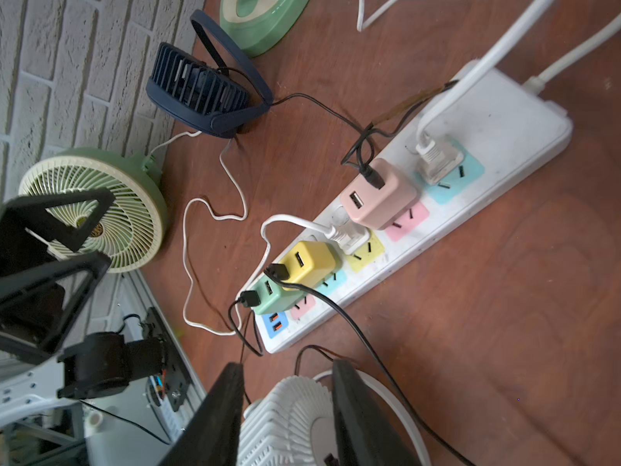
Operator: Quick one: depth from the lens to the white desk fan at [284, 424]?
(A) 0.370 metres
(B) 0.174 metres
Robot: B
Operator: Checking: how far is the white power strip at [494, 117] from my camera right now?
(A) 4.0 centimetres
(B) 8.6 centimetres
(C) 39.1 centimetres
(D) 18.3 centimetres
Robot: D
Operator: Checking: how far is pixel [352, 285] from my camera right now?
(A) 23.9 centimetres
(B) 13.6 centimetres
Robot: A
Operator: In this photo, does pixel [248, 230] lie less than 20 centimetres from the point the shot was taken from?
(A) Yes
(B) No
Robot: B
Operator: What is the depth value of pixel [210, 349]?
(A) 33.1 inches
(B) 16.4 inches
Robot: B
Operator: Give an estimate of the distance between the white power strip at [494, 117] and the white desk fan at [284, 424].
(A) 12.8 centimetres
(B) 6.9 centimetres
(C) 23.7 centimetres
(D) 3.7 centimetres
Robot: C
